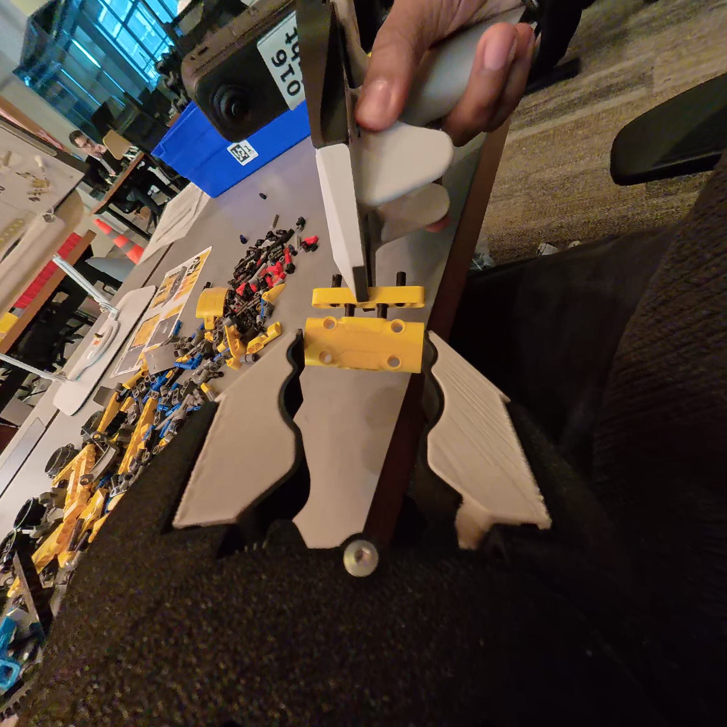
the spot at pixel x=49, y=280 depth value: 133.9 centimeters.
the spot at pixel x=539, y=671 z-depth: 4.1 centimeters.
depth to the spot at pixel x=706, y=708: 8.5 centimeters.
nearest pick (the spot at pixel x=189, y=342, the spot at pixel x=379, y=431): The spot at pixel x=379, y=431.
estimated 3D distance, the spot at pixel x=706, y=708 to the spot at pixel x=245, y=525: 13.8 centimeters.
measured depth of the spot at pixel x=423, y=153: 13.3 centimeters.
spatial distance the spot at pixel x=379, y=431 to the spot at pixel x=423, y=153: 12.9 centimeters.
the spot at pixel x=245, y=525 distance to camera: 6.2 centimeters.
